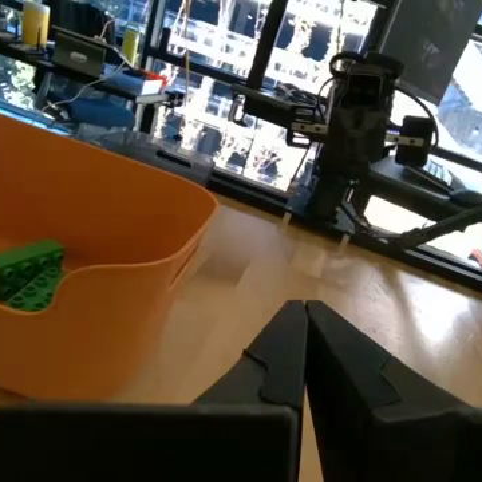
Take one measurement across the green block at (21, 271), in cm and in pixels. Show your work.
Actual span ~ 3.0 cm
Endpoints: (15, 248), (25, 284)
Span in the image = sqrt((25 - 15)**2 + (284 - 248)**2) = 37 px
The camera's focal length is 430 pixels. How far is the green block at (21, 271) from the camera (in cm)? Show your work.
Distance from the camera = focal length * actual span / span in the image = 430 * 3.0 / 37 = 34.9 cm
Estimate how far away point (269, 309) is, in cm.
47.6
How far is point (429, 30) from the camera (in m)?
1.129
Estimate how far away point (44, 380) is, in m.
0.264
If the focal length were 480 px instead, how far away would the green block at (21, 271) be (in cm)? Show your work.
Distance from the camera = focal length * actual span / span in the image = 480 * 3.0 / 37 = 38.9 cm
